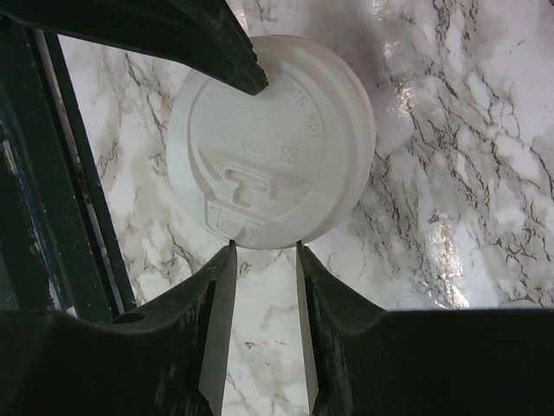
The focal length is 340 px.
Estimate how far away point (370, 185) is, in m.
0.244
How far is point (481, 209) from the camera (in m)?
0.225
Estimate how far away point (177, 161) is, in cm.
14.4
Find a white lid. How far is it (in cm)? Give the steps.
Location: (268, 168)
Opposite edges: (270, 36), (270, 248)
Apparent size = 248 - 36 = 212 px
True size ≈ 8.2 cm
Depth = focal length · true size / apparent size = 340 · 8.2 / 212 = 13.2 cm
